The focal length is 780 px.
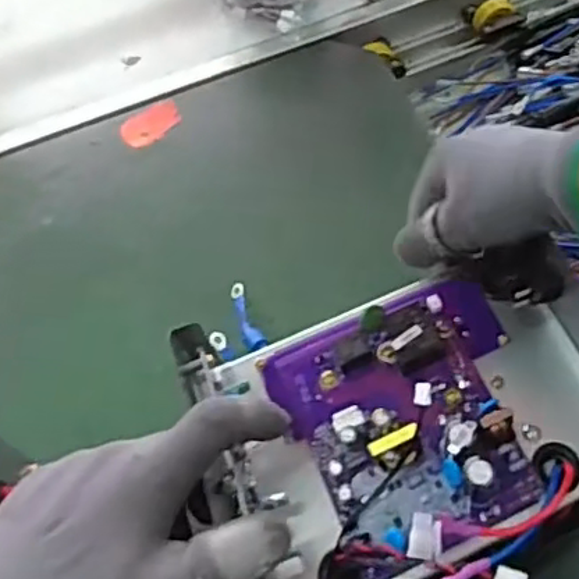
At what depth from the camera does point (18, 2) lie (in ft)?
2.89

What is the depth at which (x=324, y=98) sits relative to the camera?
0.75 m

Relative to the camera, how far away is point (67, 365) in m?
0.66

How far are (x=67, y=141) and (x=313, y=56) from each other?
250 mm

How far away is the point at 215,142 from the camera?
0.74m

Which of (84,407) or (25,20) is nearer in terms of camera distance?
(84,407)

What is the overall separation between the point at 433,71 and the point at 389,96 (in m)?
0.10

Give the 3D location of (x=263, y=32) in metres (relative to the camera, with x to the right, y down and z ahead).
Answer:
(-0.027, -0.268, 0.795)

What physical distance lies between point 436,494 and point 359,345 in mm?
86

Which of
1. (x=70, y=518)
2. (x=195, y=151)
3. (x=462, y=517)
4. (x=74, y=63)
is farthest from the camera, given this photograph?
(x=74, y=63)

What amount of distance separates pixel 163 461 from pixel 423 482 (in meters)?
0.14

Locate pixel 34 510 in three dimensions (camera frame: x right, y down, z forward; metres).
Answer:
(-0.101, 0.087, 0.343)

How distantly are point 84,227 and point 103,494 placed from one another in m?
0.41

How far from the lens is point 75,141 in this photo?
0.75 metres

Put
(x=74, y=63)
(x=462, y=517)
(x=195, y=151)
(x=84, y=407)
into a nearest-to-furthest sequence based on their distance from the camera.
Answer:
(x=462, y=517) < (x=84, y=407) < (x=195, y=151) < (x=74, y=63)

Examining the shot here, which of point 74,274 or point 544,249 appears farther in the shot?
point 74,274

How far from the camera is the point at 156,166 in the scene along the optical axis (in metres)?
0.73

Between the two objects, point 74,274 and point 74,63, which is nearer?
point 74,274

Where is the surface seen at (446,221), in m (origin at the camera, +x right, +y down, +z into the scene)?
(0.083, -0.036, 0.406)

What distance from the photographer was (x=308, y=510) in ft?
1.41

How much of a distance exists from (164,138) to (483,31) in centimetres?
35.5

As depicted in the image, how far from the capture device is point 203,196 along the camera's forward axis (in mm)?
720

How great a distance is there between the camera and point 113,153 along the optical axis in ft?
2.42
